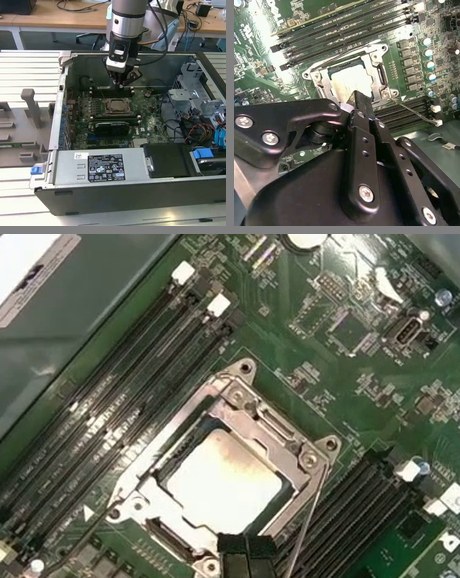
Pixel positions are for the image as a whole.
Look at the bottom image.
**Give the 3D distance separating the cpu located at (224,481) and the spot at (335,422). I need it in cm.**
6.1 cm

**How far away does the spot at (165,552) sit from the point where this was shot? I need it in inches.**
9.5 in

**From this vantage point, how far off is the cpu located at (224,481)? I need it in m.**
0.229 m

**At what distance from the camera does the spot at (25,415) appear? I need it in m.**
0.228 m

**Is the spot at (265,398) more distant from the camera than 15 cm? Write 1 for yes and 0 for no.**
1

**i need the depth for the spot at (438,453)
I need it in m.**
0.243 m

